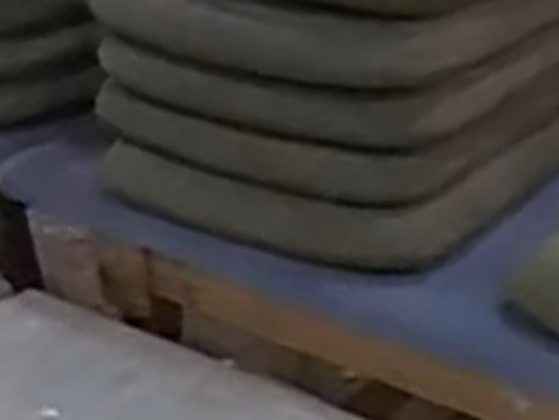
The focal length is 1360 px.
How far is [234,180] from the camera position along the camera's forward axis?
1.428 metres

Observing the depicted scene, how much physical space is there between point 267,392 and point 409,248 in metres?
0.223

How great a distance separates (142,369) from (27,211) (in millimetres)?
325

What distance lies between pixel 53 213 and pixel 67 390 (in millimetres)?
308

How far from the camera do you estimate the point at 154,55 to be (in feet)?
4.783

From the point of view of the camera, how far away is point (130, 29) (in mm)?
1477

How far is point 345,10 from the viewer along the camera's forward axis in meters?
1.272

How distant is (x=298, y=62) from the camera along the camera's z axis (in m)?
1.330

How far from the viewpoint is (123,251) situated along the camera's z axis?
1.633 m

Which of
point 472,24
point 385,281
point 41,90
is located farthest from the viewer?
point 41,90

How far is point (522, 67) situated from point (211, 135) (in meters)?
0.330

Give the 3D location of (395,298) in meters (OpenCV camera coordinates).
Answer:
(0.118, 0.091, 1.391)

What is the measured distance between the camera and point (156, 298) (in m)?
1.655

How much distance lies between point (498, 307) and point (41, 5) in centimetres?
70.6

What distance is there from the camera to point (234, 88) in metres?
1.390

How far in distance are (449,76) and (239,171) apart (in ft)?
0.875

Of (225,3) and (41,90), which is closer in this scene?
(225,3)

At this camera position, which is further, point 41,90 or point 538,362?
point 41,90

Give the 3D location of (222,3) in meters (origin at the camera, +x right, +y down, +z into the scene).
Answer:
(-0.056, -0.206, 1.377)

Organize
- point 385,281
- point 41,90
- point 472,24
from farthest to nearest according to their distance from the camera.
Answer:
1. point 41,90
2. point 385,281
3. point 472,24

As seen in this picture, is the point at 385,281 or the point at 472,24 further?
the point at 385,281

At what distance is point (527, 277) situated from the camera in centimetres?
123.9

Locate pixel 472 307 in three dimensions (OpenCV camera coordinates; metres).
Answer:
(0.193, 0.098, 1.351)
